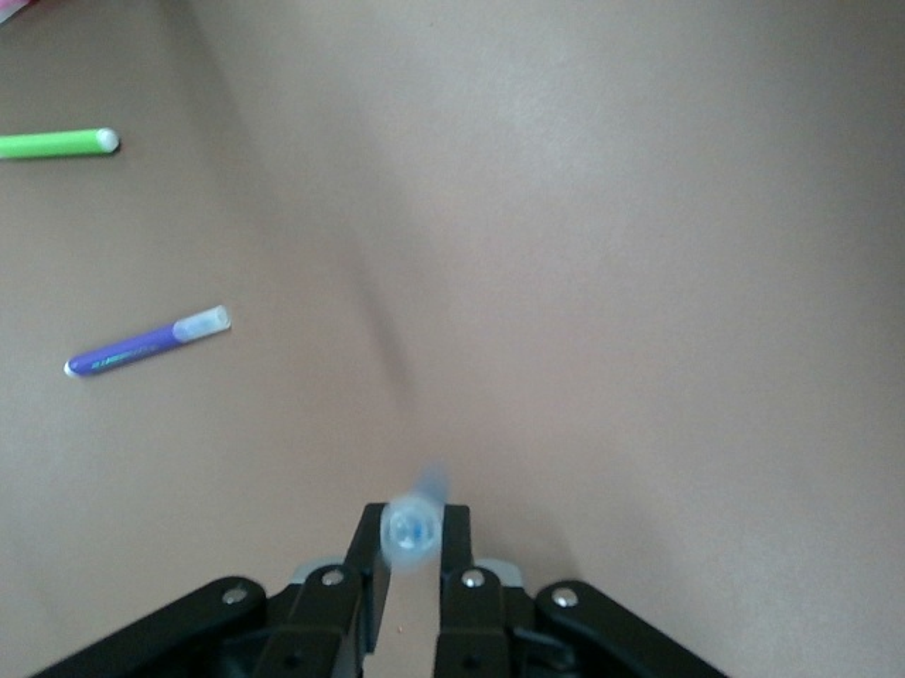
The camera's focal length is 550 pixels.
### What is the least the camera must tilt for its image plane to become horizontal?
12 deg.

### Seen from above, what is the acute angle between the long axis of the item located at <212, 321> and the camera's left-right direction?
17 deg.

